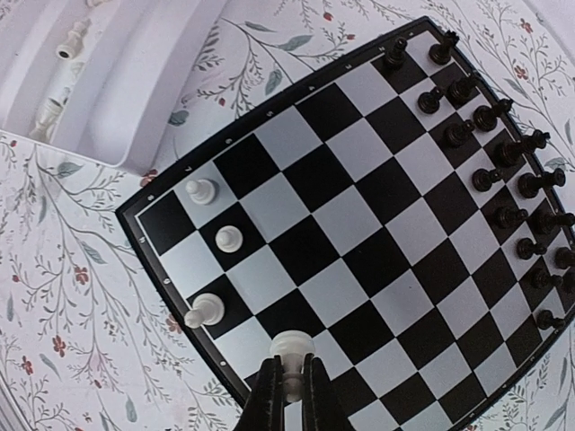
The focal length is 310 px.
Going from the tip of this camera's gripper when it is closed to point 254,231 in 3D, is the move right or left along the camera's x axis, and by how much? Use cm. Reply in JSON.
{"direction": "left", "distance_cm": 2.2}

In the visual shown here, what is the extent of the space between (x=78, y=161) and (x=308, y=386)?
241 mm

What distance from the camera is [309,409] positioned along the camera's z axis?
0.07 m

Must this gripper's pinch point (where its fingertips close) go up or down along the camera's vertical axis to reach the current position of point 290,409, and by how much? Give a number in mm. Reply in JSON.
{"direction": "down", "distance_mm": 74}

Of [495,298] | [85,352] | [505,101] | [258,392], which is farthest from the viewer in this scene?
[85,352]

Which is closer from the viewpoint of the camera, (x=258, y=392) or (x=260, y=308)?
(x=258, y=392)

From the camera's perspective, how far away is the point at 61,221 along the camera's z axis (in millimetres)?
205

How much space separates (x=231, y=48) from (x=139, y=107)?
3.35 inches

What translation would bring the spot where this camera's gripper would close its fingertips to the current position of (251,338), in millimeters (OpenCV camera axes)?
(-24, 25, 83)

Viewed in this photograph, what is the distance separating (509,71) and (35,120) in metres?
0.44

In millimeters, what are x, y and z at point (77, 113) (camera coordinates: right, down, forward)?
(-167, -79, 194)

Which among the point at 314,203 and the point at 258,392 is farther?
the point at 314,203

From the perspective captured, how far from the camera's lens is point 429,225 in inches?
7.05

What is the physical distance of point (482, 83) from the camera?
18.8 centimetres

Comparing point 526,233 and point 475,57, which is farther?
point 475,57

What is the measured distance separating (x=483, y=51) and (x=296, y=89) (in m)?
0.18

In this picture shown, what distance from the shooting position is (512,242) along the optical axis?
176mm

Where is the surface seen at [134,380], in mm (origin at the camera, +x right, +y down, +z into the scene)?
(-119, 128, 191)

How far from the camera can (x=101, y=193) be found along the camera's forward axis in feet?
0.67

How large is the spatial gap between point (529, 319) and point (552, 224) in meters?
0.07

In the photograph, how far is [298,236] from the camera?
0.18m

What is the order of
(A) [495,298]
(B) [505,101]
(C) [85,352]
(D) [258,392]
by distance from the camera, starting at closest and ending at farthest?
(D) [258,392] → (B) [505,101] → (A) [495,298] → (C) [85,352]

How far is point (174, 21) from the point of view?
217 mm

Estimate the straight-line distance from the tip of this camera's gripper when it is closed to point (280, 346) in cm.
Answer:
0.9

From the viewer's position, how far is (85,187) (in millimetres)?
207

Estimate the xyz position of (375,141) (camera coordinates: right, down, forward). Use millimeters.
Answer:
(55, -46, 186)

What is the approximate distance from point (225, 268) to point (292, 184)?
0.07m
